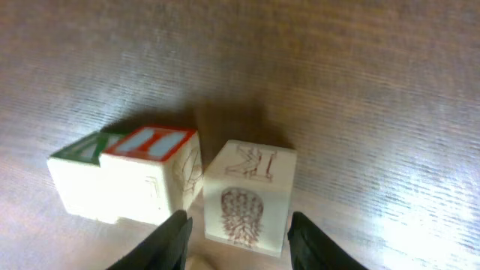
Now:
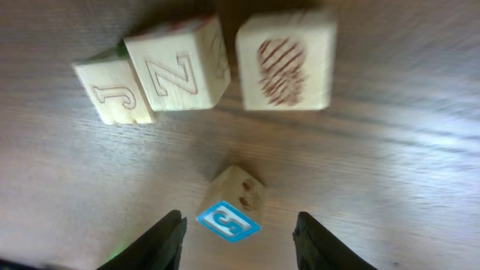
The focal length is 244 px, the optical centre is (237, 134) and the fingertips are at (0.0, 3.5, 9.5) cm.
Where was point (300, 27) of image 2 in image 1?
[259, 187]
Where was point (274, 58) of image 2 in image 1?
[235, 202]
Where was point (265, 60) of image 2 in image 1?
[227, 201]
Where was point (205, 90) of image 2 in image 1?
[169, 211]
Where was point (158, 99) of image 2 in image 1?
[124, 208]
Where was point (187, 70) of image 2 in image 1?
[154, 192]
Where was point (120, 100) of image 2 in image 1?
[87, 199]
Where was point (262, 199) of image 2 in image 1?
out of view
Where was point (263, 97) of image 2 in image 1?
[223, 229]
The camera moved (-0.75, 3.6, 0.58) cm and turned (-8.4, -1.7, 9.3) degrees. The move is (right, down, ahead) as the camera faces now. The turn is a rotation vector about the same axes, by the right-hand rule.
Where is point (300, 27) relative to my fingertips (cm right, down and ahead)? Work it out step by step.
Match in image 1: (259, 187)
Lens distortion: small
Corrected for the turn = (259, 187) rotated by (8.4, 1.7, -9.3) degrees = (271, 146)
Disparity in y = 146 - 27 = 119 px
Pixels from centre = 146 - 134 = 12 px
Depth = (focal length * move down - pixels from centre * move ahead) / disparity = (244 * 3.6 - 12 * 0.58) / 119 = (878.4 - 6.96) / 119 = 871.44 / 119 = 7.3 cm
Right of the camera = (x - centre x) * depth / focal length = (300 - 237) * 7.3 / 244 = 1.9 cm
Down from the camera = (y - centre y) * depth / focal length = (27 - 134) * 7.3 / 244 = -3.2 cm
Offset = (right, down, depth) - fingertips = (1.9, -3.2, 7.3) - (0.0, 3.5, 9.5) = (1.9, -6.7, -2.2) cm
Would the fingertips close on that exact spot? no
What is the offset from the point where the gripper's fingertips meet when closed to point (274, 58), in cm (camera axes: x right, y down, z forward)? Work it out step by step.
Match in image 1: (235, 202)
Lens distortion: small
Corrected for the turn = (235, 202) rotated by (8.4, 1.7, -9.3) degrees = (250, 164)
Disparity in y = 164 - 58 = 106 px
Pixels from centre = 164 - 134 = 30 px
Depth = (focal length * move down - pixels from centre * move ahead) / disparity = (244 * 3.6 - 30 * 0.58) / 106 = (878.4 - 17.4) / 106 = 861 / 106 = 8.1 cm
Right of the camera = (x - centre x) * depth / focal length = (274 - 237) * 8.1 / 244 = 1.2 cm
Down from the camera = (y - centre y) * depth / focal length = (58 - 134) * 8.1 / 244 = -2.5 cm
Offset = (right, down, depth) - fingertips = (1.2, -2.5, 8.1) - (0.0, 3.5, 9.5) = (1.2, -6.0, -1.4) cm
Would the fingertips close on that exact spot? no
